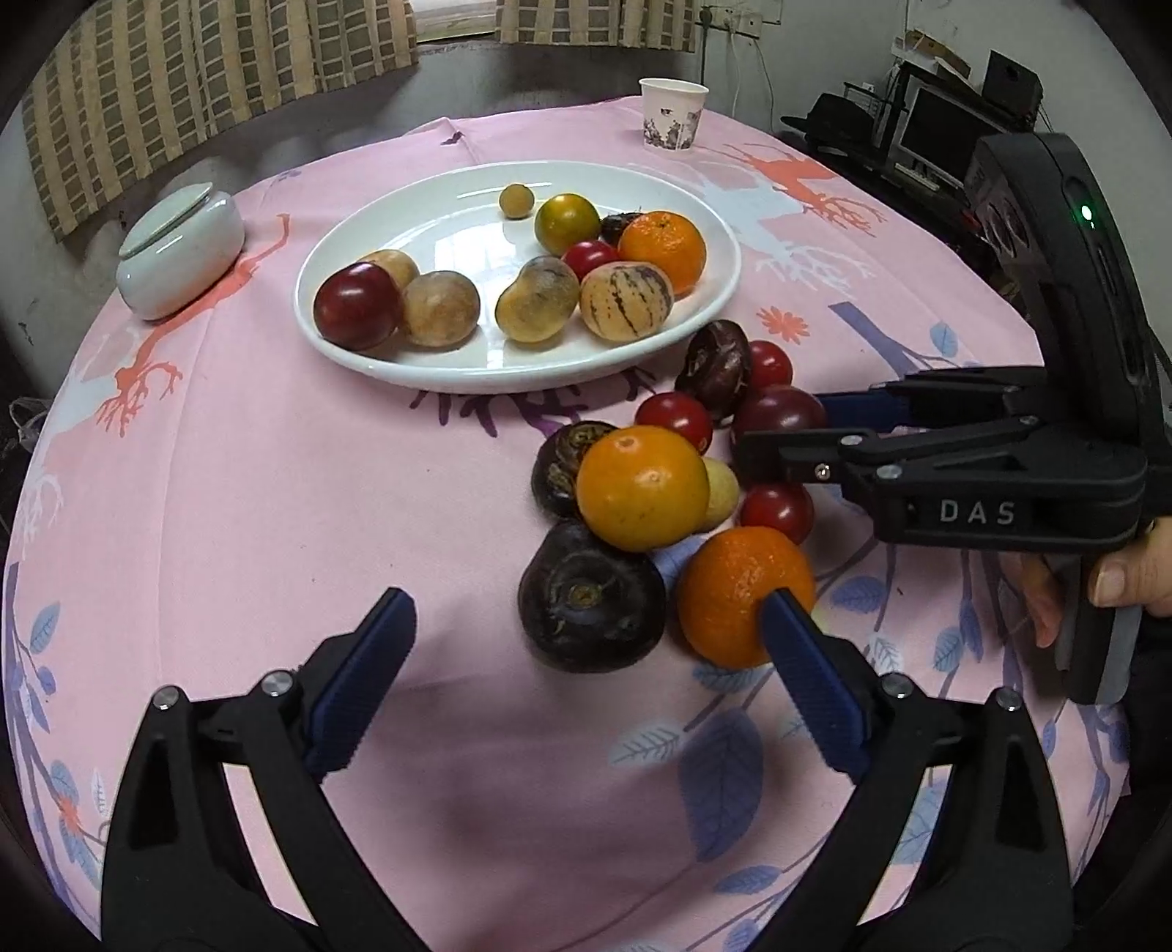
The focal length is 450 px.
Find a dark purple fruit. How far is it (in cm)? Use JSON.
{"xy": [592, 603], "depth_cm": 12.9}
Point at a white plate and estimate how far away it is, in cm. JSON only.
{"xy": [445, 220], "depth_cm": 28.1}
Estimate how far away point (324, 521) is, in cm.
15.9
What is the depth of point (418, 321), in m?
0.18
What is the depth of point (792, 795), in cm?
10.7
